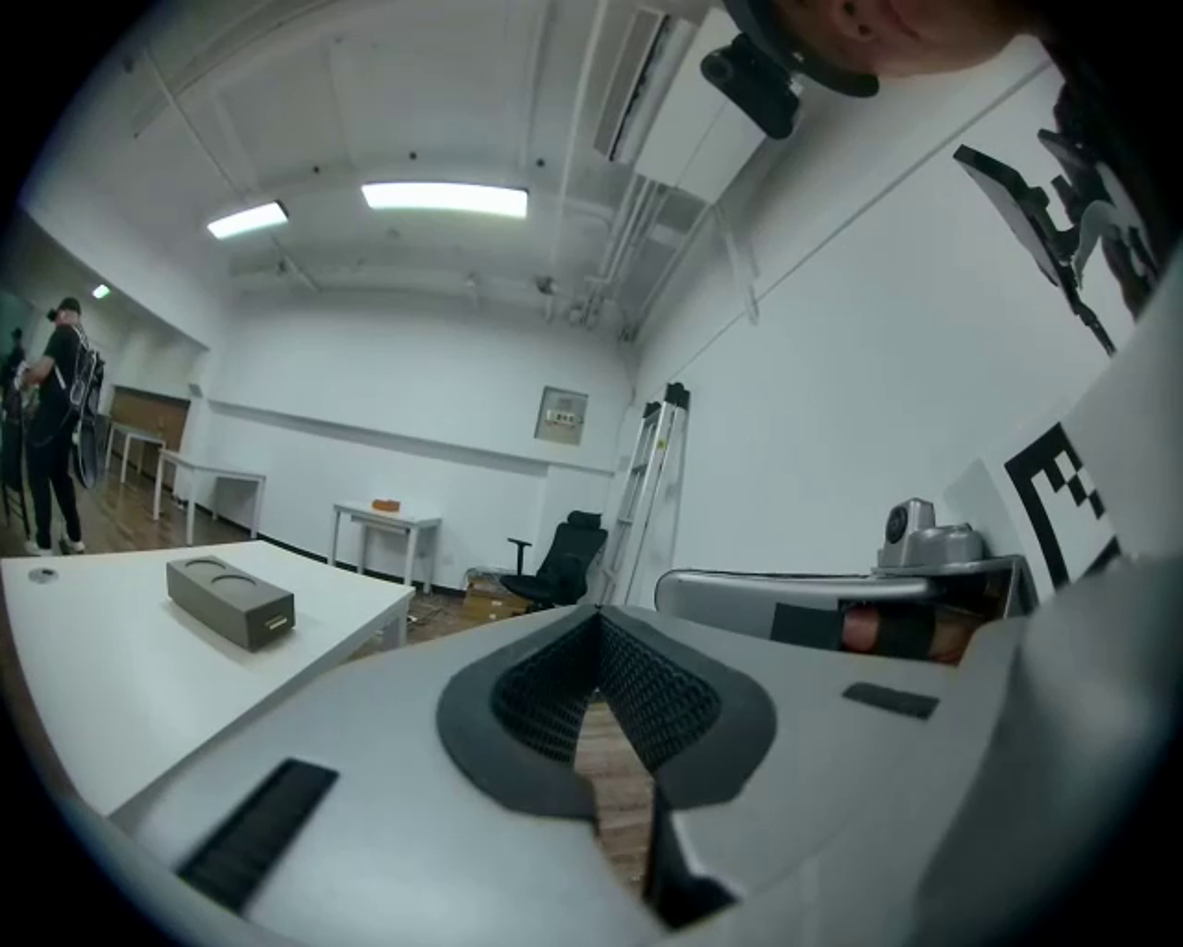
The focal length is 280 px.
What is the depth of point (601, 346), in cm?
292.0
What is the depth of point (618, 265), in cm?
203.6
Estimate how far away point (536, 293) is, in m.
2.536
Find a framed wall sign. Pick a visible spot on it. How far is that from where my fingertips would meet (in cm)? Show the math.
Where the fingertips would meet: pixel (615, 598), depth ≈ 11.0 cm
Framed wall sign: pixel (559, 415), depth ≈ 275.7 cm
Ahead = object depth − fingertip depth = 275.7 − 11.0 = 264.7 cm
Right of the fingertips ≈ -37.8 cm
Down from the fingertips ≈ -59.3 cm
Straight-line distance = √(ahead² + right² + down²) = √(264.7² + (-37.8)² + (-59.3)²) = 273.9 cm
